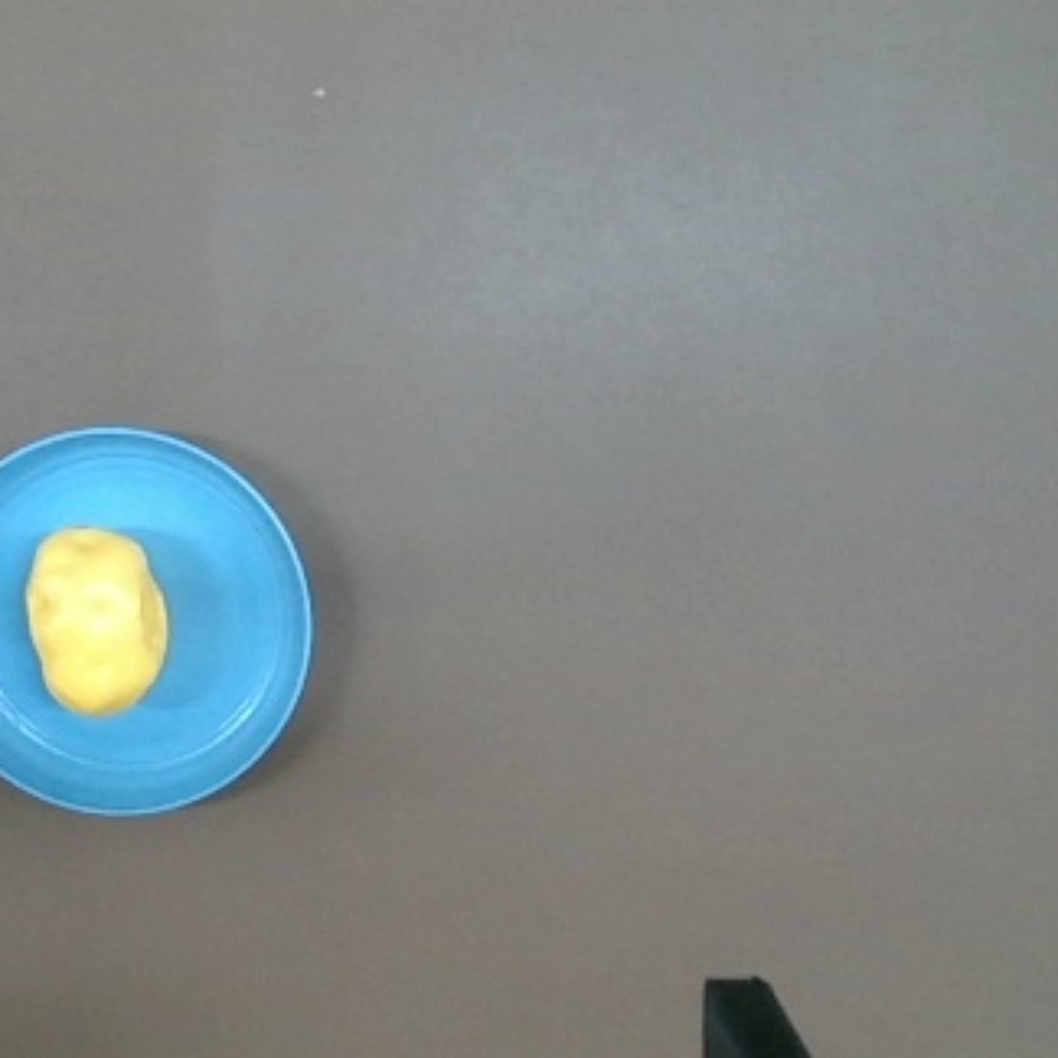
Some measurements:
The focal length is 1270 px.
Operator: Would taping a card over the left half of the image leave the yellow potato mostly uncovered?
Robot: No.
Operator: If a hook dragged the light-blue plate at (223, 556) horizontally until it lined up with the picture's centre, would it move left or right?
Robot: Right.
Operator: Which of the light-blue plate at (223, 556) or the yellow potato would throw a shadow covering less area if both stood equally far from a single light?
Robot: The yellow potato.
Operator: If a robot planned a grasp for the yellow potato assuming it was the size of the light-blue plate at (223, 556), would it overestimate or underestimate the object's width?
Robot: Overestimate.
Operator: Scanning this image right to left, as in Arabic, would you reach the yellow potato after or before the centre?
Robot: After.
